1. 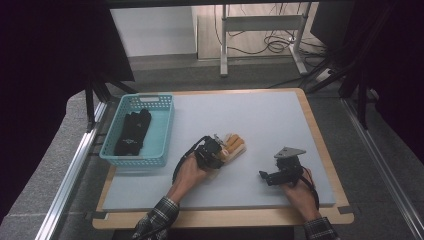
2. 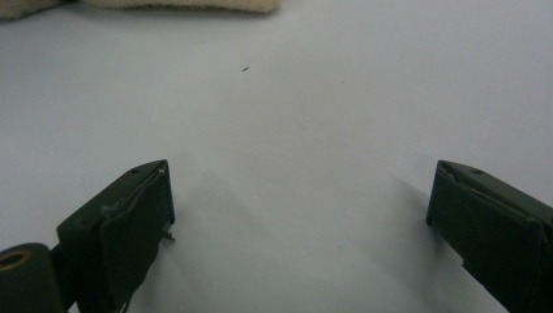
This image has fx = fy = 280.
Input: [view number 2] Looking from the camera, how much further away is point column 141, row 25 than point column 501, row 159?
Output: Depth difference is 3.5 centimetres.
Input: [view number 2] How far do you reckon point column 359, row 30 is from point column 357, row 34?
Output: It comes to 0.3 centimetres.
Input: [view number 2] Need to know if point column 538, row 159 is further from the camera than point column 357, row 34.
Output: No
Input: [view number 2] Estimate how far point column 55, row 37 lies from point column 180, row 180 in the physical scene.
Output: 11.0 centimetres or so.
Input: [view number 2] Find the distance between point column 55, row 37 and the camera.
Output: I'd say 14.3 centimetres.
